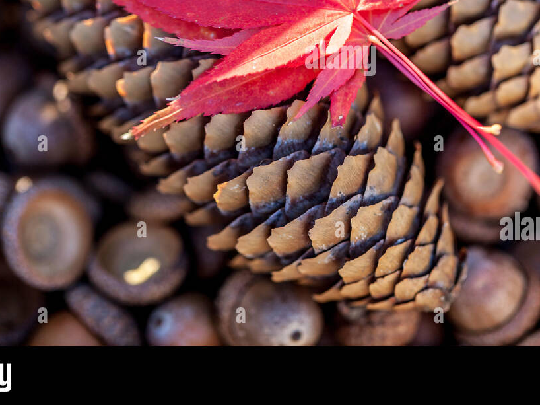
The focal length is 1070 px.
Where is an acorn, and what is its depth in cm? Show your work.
Position in the image: (484, 184)
Endpoints: (463, 238), (506, 128)
Size in pixels = sqrt((506 - 463)^2 + (238 - 128)^2) = 118 px
Physical size ≈ 1.9 cm
Depth = focal length * physical size / size in pixels = 1070 * 1.9 / 118 = 17.2 cm
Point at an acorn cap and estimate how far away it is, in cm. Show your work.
Position in the image: (48, 233)
Endpoints: (43, 290), (53, 177)
Size in pixels = sqrt((53 - 43)^2 + (290 - 177)^2) = 113 px
Physical size ≈ 1.8 cm
Depth = focal length * physical size / size in pixels = 1070 * 1.8 / 113 = 17.0 cm
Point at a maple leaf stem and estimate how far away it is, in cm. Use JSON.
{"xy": [461, 115], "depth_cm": 14.3}
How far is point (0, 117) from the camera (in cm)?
18.0
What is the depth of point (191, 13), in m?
0.141
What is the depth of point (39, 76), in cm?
18.3
